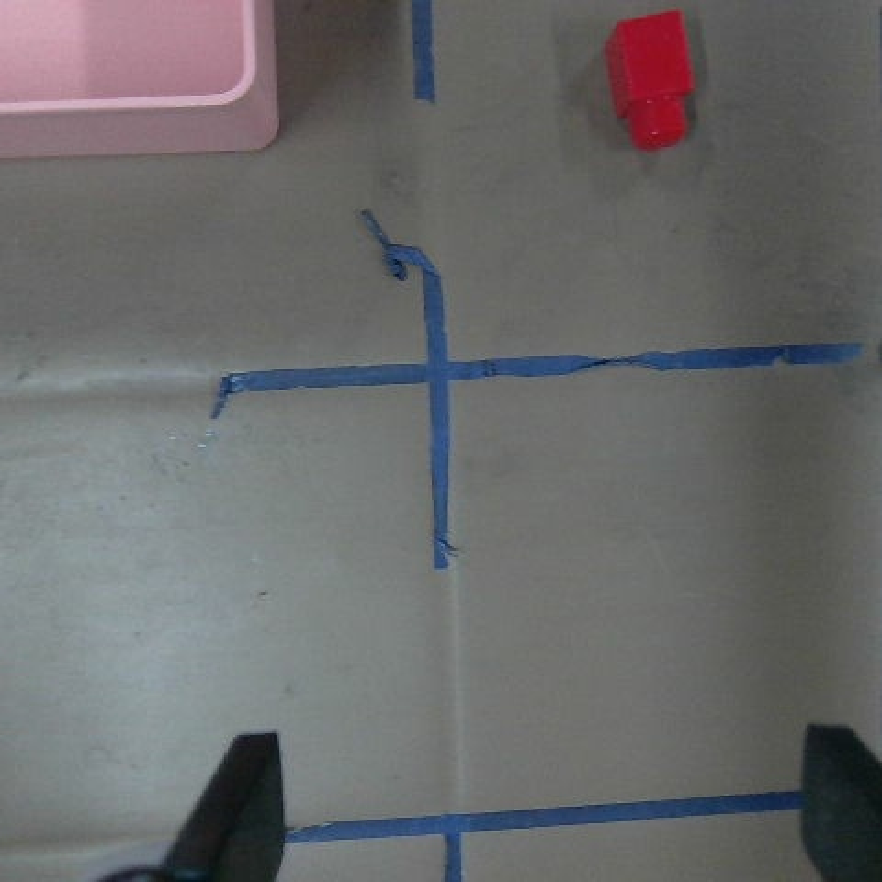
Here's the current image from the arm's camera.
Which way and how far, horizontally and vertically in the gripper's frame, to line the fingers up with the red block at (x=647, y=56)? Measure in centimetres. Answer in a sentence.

It's 6.8 cm right and 20.9 cm up in the gripper's frame.

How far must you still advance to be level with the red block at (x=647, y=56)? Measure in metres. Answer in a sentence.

In the gripper's forward direction, the gap from the tips to the red block at (x=647, y=56) measures 0.262 m.

